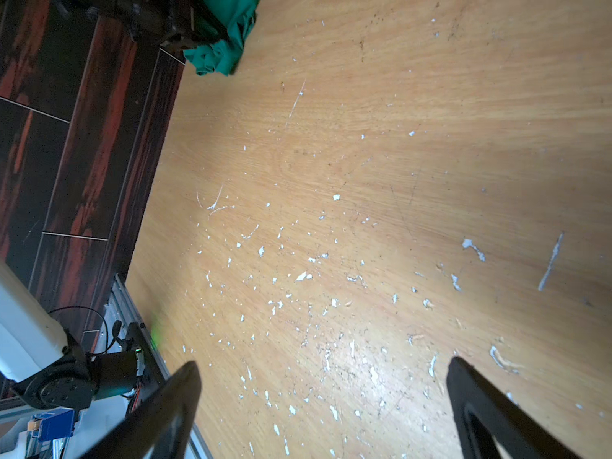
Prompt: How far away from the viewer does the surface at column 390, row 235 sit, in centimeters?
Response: 20.0 centimeters.

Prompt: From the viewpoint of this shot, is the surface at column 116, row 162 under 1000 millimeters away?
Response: Yep.

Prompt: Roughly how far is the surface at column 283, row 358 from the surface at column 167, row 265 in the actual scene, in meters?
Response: 0.334 meters.

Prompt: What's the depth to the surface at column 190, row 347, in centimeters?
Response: 38.2 centimeters.

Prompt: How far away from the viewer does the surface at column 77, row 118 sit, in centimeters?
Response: 57.0 centimeters.

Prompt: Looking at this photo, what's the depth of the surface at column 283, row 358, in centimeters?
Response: 25.8 centimeters.

